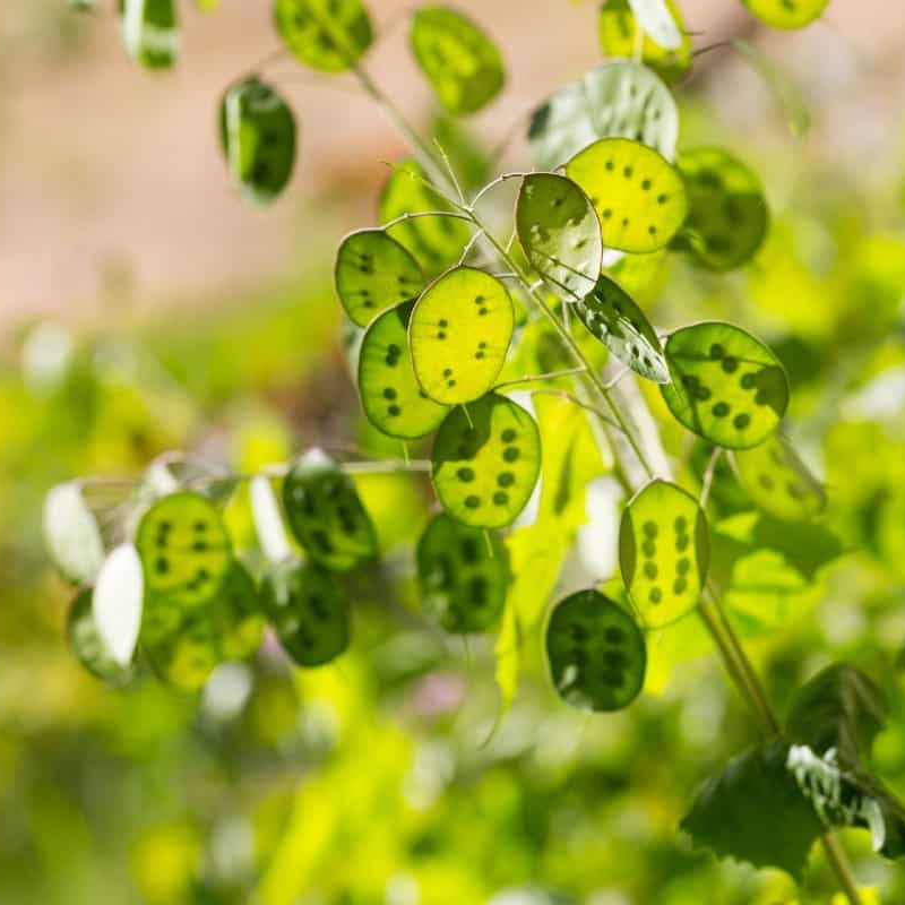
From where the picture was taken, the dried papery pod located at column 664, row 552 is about 0.611 m away.
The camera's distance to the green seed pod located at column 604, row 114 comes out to 0.689 m.
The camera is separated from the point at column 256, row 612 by 0.740 m.
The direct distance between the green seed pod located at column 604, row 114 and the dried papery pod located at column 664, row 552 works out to 0.152 m.
